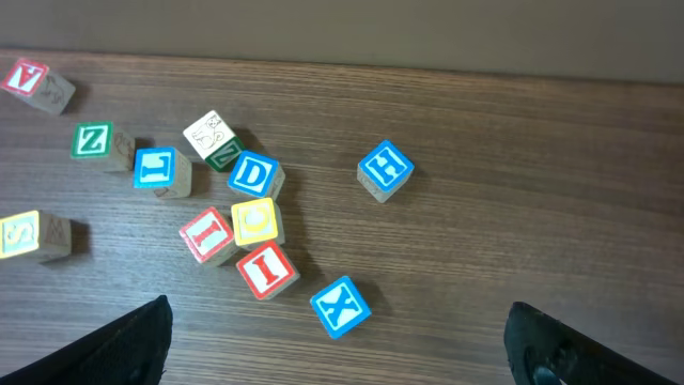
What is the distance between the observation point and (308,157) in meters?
0.285

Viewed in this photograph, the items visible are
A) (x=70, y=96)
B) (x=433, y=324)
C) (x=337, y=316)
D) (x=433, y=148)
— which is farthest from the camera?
(x=70, y=96)

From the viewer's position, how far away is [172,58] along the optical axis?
31.7 cm

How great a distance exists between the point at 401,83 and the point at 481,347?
217mm

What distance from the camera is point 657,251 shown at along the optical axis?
25.6 cm

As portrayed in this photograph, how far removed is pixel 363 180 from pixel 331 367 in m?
0.134

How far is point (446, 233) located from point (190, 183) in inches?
8.10

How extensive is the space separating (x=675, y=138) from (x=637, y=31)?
10.0cm

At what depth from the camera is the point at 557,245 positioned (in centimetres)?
26.0

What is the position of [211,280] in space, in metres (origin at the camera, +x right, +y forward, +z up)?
(-0.095, 0.258, -0.067)

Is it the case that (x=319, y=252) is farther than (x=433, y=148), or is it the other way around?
(x=433, y=148)

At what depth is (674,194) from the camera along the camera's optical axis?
26.8 cm

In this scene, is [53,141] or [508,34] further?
[53,141]

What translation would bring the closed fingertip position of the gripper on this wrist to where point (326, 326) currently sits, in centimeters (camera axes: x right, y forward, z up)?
(-0.8, 12.4, -5.1)

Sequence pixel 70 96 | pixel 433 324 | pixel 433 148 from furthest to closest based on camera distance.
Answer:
pixel 70 96
pixel 433 148
pixel 433 324

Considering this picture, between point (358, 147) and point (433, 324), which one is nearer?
point (433, 324)

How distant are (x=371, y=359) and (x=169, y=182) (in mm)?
191

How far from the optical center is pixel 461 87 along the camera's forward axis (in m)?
0.301

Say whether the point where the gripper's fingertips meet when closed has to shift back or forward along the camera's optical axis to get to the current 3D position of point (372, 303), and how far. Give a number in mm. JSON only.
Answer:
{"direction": "forward", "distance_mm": 156}

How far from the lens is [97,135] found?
262 mm

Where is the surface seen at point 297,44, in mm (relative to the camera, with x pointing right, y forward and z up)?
(-35, 294, 125)

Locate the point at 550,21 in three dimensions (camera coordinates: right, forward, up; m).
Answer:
(0.153, 0.248, 0.122)

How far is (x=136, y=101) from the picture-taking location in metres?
0.305

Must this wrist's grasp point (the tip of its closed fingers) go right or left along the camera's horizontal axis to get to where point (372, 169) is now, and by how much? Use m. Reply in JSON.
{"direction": "right", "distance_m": 0.024}

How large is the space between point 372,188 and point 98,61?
280mm

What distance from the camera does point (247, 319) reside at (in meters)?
0.250

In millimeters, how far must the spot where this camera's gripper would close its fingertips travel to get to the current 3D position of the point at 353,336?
165
